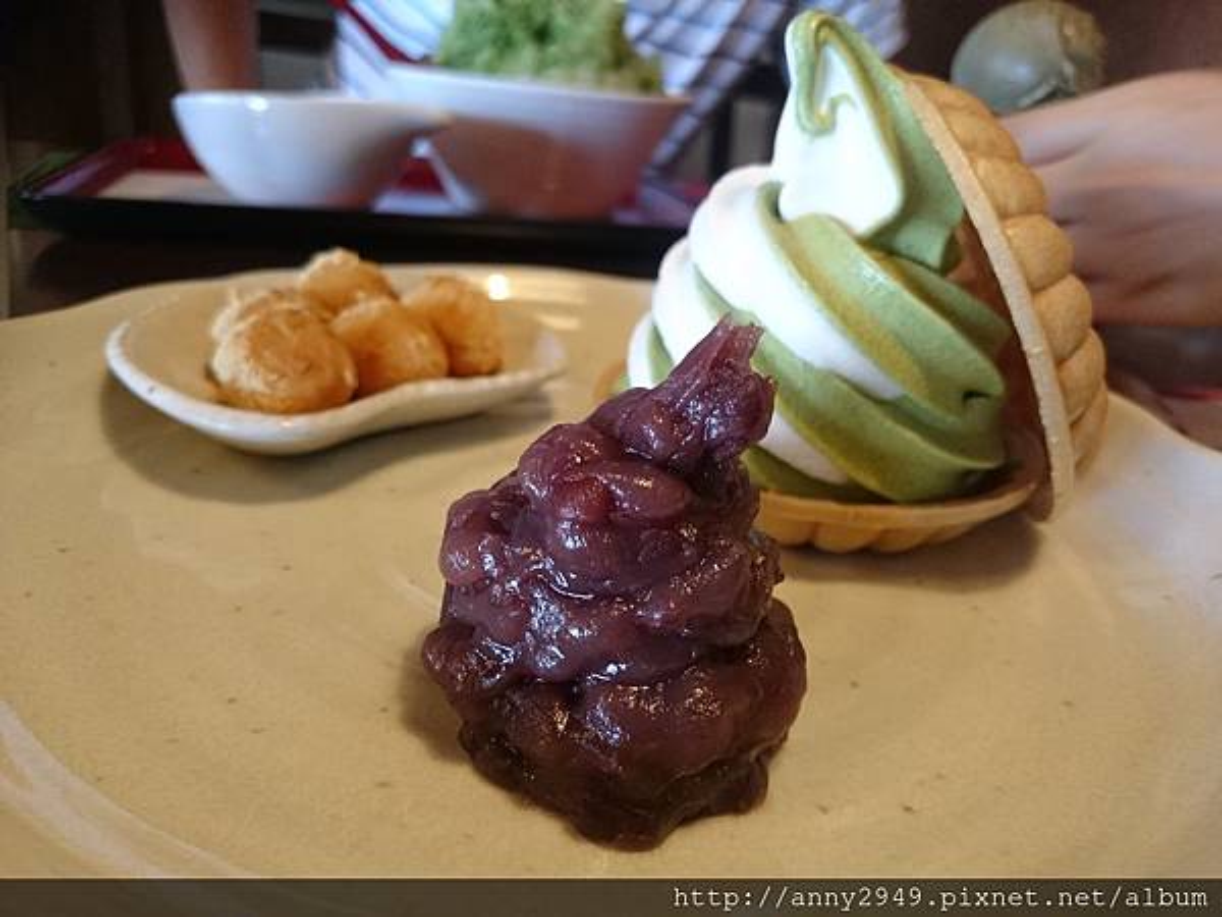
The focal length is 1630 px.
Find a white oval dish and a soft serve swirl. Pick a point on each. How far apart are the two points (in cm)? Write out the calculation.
White oval dish: at (196, 404), depth ≈ 30.5 cm
Soft serve swirl: at (844, 290), depth ≈ 28.6 cm
Offset across the image ≈ 12.0 cm
Depth offset = 30.5 - 28.6 = 1.9 cm
Total distance = sqrt(offset across the image^2 + depth offset^2) = sqrt(12.0^2 + 1.9^2) = 12.1 cm
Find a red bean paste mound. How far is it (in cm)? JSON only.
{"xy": [628, 608], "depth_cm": 23.0}
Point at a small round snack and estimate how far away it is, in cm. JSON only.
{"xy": [284, 365], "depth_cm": 30.9}
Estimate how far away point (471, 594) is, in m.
0.241
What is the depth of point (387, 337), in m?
0.327
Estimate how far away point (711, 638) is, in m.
0.234
